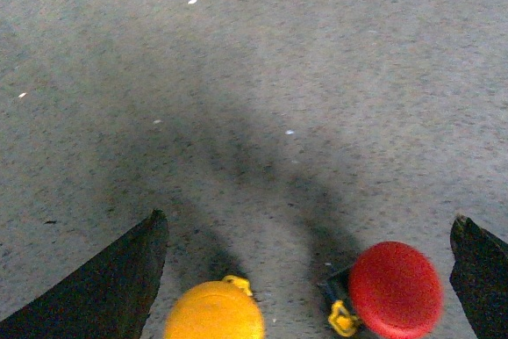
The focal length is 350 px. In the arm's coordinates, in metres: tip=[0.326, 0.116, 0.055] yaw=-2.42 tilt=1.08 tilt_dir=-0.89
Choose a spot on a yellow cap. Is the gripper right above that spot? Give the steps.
Yellow cap: at (216, 320)
Going straight down, the gripper lands at: (269, 296)
Error right in the image ≈ -0.026 m
Error up in the image ≈ -0.021 m
Image right, in the arm's axes = (cos(yaw), sin(yaw)) = (cos(-2.42), sin(-2.42)) = (-0.751, -0.661)
Image up, in the arm's axes = (-sin(yaw), cos(yaw)) = (0.661, -0.751)
Move = error right × image right + error up × image up = -0.026 × (-0.751, -0.661) + (-0.021) × (0.661, -0.751) = (0.006, 0.033) m
Target = tip + move = (0.326, 0.116) + (0.006, 0.033) = (0.332, 0.149) m
Distance to move = √(0.006² + 0.033²) = 0.034 m
Lined up (within 0.02 m)? 0.034 ≥ 0.02, so no
